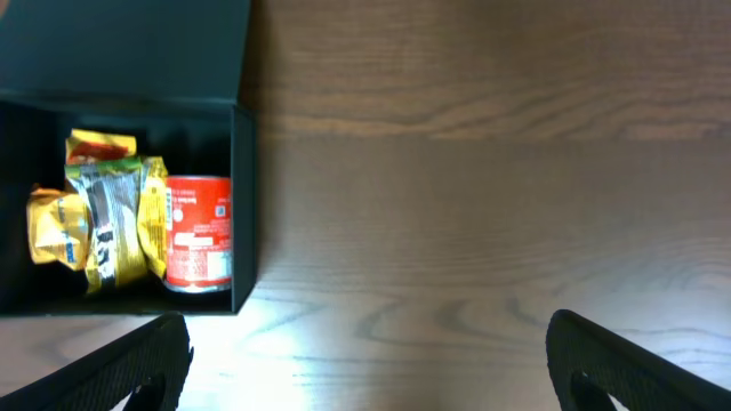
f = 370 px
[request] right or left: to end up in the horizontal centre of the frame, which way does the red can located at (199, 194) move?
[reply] Right.
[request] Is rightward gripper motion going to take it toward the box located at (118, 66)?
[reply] No.
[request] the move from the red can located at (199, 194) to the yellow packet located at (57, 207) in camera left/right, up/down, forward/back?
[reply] Left: 0.121 m / down: 0.011 m / back: 0.004 m.
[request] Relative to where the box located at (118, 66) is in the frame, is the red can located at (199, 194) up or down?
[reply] Down.
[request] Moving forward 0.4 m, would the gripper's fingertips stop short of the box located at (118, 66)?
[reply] No.
